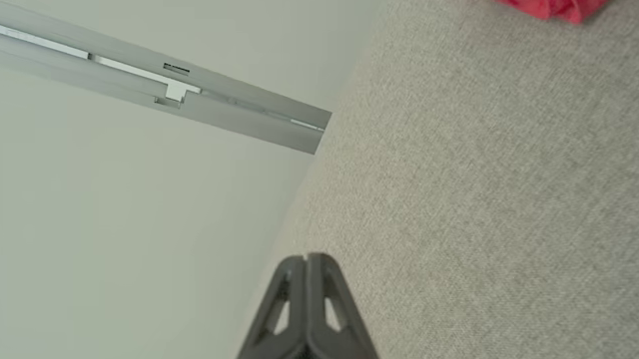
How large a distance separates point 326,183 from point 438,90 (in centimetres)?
13.3

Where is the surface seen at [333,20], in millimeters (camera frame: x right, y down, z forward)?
(20, -214, 697)

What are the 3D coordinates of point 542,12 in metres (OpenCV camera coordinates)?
(0.084, -0.063, 0.197)

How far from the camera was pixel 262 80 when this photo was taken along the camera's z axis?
719 mm

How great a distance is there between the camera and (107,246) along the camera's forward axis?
2.575 ft

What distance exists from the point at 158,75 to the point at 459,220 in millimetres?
565

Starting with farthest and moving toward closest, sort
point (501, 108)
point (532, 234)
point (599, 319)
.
1. point (501, 108)
2. point (532, 234)
3. point (599, 319)

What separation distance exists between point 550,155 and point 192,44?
580 mm

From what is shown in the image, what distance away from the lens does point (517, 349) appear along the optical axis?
167mm

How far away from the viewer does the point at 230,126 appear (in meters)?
0.736

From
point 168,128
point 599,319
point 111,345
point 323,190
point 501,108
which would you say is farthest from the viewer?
point 111,345

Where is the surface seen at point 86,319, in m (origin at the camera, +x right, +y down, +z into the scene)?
(-0.415, 0.251, 0.836)

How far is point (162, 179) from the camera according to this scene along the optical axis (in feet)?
2.469

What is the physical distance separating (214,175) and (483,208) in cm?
61.1

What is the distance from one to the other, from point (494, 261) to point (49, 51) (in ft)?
2.081

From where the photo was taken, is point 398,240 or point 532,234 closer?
point 532,234

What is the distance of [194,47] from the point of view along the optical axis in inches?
26.63

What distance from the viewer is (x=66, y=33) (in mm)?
631

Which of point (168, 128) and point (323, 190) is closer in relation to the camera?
point (323, 190)

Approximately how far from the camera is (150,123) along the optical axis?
0.708m

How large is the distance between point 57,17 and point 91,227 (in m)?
0.316

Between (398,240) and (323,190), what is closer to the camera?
(398,240)

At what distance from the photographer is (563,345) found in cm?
15.3
